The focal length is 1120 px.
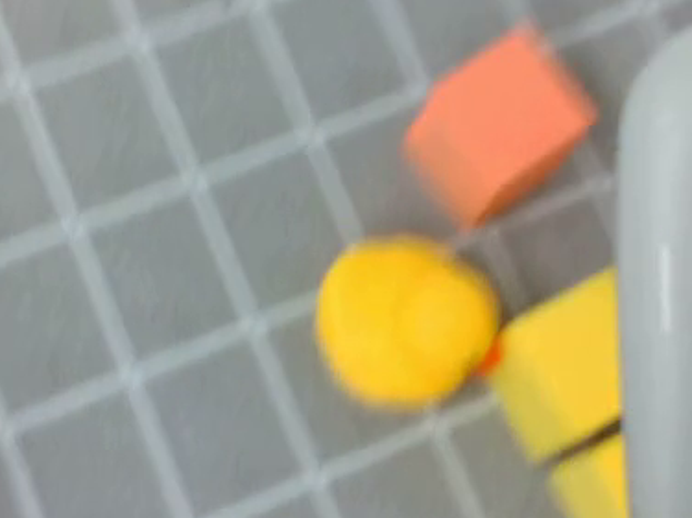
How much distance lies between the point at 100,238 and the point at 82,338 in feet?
0.11

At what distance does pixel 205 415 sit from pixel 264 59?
0.401 feet

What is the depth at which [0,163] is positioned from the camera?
361 mm

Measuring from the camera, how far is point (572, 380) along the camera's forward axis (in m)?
0.32

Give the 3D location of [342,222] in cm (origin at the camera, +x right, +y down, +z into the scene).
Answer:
(-0.1, -1.2, 36.8)

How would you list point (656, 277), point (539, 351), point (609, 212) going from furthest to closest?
point (609, 212) → point (539, 351) → point (656, 277)

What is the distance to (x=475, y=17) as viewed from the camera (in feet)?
1.29

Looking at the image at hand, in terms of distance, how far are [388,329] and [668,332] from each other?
0.23 meters

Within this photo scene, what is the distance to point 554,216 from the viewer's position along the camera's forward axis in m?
0.38

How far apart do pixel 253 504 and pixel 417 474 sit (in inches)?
2.05

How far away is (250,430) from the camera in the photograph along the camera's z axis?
0.35 m

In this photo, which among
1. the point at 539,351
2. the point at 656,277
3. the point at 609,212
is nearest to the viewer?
the point at 656,277

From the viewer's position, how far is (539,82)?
0.35 metres

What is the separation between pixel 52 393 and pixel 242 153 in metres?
0.10

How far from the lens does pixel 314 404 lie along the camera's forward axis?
35.0 cm

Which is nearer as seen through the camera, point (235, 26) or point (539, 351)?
point (539, 351)

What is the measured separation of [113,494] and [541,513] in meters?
0.13

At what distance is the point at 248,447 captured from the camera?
34.4 cm

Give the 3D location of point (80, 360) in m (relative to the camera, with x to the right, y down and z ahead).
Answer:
(-0.083, 0.032, 0.346)

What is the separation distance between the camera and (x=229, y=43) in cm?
38.1

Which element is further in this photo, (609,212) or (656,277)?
(609,212)

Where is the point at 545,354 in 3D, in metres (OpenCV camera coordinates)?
(0.057, 0.028, 0.322)
